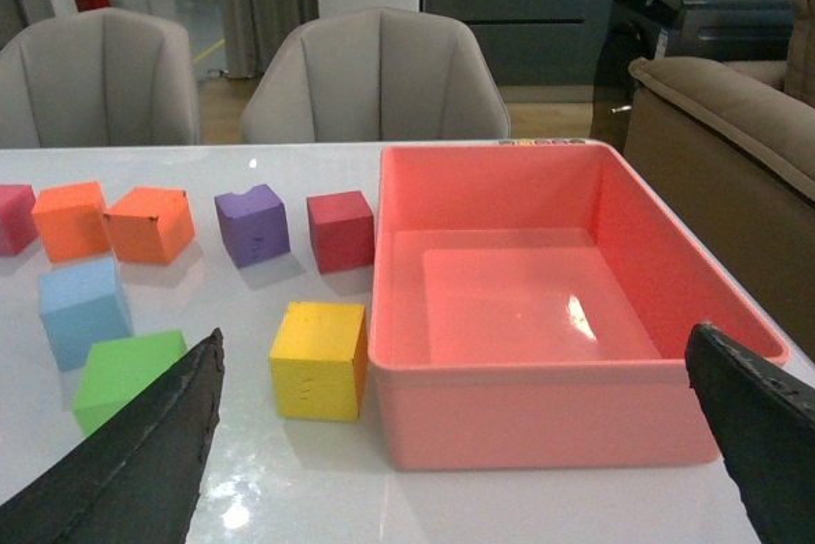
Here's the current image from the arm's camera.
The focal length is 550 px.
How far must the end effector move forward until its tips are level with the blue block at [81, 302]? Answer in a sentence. Moving straight along its axis, the tool tip reaches the level of the blue block at [81, 302] after 262 millimeters.
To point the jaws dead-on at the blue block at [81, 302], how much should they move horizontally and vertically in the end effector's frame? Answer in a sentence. Aligning the claw with the blue block at [81, 302] in the end effector's frame takes 250 millimeters left and 201 millimeters down.
